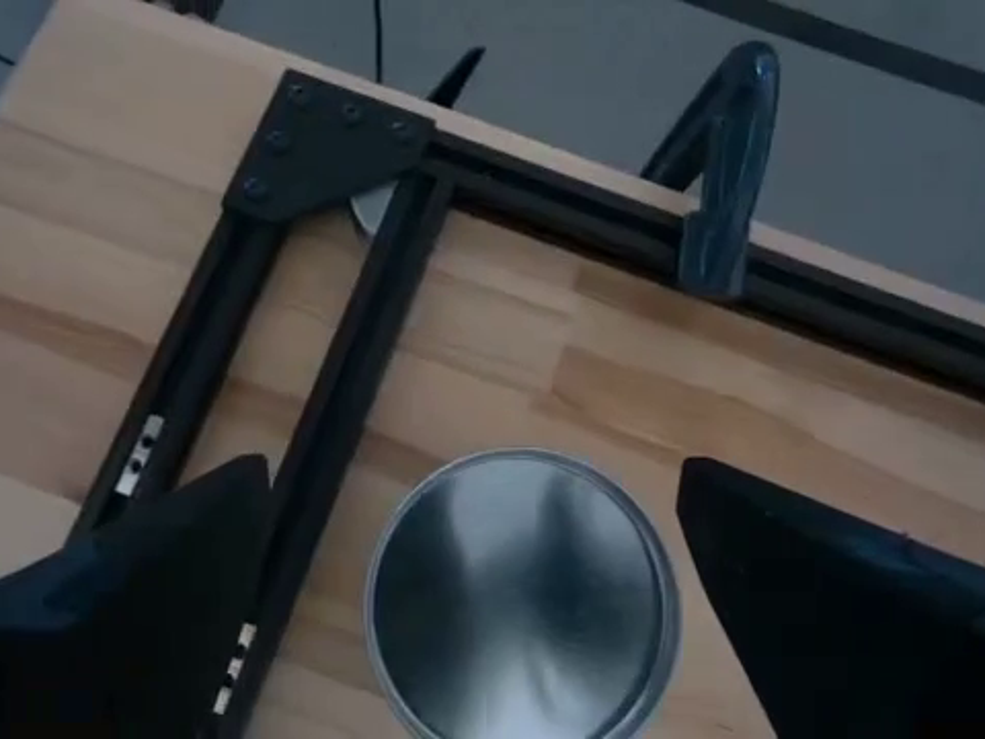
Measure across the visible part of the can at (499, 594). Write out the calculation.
Physical span ≈ 6.5 cm
Opposite edges: (366, 594), (678, 594)
Span in pixels = 678 - 366 = 312 px
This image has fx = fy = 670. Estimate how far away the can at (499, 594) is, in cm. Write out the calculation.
Depth = focal length * physical span / span in pixels = 670 * 6.5 / 312 = 14.0 cm
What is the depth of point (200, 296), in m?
0.225
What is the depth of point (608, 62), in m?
1.212
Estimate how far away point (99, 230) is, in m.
0.239
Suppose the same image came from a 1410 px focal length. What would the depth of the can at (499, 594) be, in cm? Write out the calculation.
Depth = focal length * physical span / span in pixels = 1410 * 6.5 / 312 = 29.4 cm
